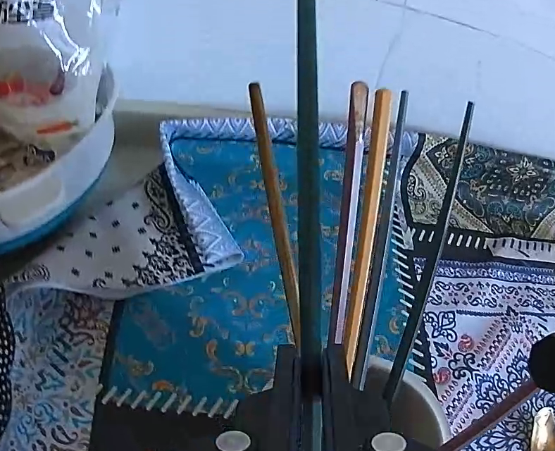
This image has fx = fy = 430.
Weighing point (5, 313) against point (491, 342) for camera distance, the nearer is point (5, 313).
The depth of point (134, 163) is 14.6 inches.
Point (199, 49) has a depth from the camera of 13.1 inches.
